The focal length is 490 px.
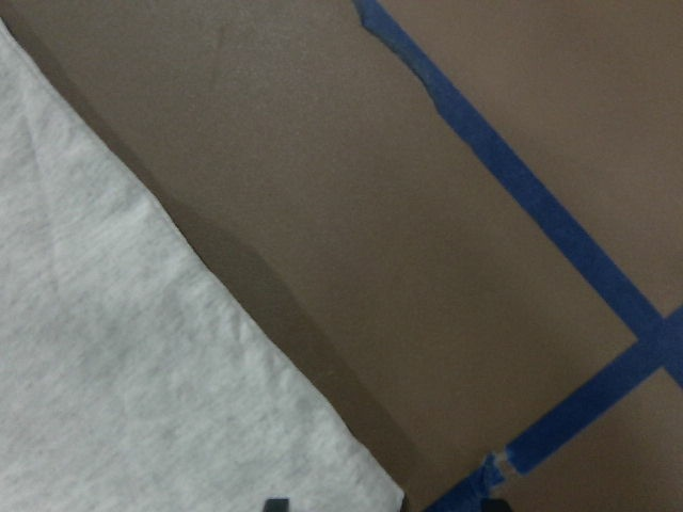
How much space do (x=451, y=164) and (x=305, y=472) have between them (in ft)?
0.363

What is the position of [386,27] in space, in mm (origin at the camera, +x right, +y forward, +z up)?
(15, 173, 80)

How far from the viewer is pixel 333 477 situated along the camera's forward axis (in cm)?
15.6

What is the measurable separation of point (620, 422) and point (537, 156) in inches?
3.42

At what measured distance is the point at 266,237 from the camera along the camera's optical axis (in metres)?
0.169

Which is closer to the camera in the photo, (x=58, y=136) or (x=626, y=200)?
(x=626, y=200)

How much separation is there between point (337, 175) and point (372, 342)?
0.189 feet

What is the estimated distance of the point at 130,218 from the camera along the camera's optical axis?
0.172 m

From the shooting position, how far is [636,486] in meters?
0.147

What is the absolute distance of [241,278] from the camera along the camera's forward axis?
16.9 cm

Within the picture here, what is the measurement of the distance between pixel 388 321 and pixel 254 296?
46mm

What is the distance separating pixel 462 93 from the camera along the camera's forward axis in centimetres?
16.7

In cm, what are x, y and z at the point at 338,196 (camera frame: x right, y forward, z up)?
(-0.1, 16.8, 2.0)

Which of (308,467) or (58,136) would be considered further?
(58,136)

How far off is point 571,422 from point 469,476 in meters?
0.035

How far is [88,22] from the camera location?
186mm

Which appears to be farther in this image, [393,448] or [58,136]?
[58,136]

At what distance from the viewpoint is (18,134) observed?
182 millimetres

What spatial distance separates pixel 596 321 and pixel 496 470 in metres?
0.056

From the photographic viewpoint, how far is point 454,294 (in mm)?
160

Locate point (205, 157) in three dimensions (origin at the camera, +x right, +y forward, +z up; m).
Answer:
(-0.049, 0.175, 0.034)
